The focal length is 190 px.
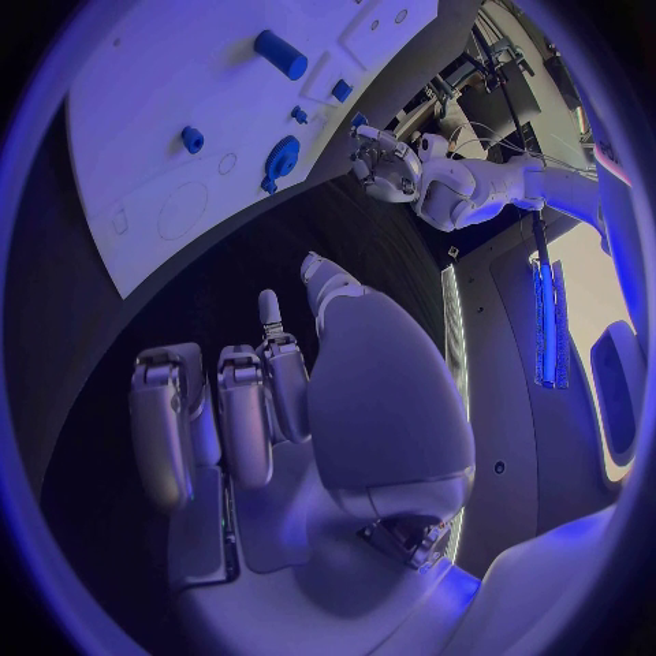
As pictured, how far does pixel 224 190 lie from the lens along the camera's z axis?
0.637 feet

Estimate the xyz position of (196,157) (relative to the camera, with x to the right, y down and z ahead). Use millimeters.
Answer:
(-120, -129, 121)

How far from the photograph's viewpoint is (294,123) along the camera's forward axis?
20.4cm

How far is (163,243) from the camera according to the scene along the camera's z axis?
153mm

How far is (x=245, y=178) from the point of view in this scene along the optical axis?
0.212 meters

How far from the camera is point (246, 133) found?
153 mm

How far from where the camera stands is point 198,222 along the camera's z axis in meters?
0.189

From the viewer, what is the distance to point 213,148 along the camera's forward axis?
13.2 cm

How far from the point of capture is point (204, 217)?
19.4 centimetres

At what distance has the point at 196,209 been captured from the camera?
17.1 cm
